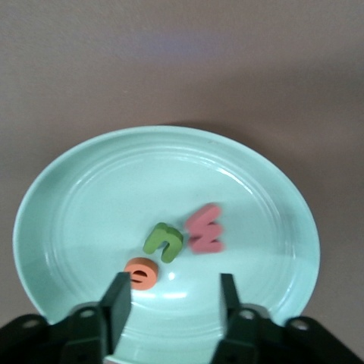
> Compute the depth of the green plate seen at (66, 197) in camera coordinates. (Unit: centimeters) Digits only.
19.4
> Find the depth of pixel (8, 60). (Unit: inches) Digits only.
6.7
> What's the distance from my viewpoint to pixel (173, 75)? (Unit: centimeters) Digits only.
16.7
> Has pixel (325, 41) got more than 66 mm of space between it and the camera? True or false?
true
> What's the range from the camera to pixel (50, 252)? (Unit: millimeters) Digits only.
210
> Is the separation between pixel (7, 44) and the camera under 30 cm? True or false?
true
